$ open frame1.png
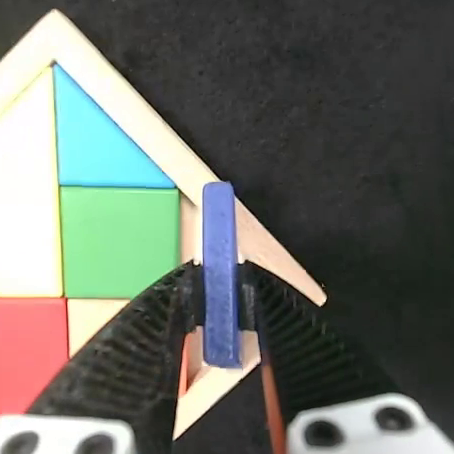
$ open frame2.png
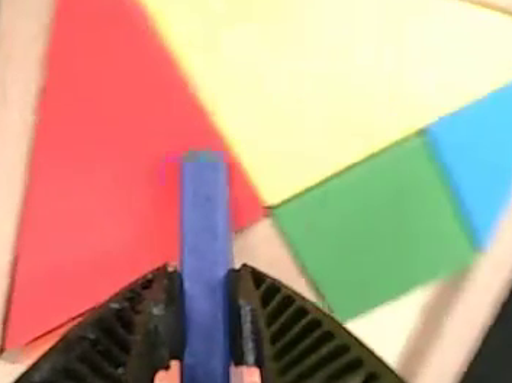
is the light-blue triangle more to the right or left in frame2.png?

right

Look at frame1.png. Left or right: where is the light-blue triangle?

left

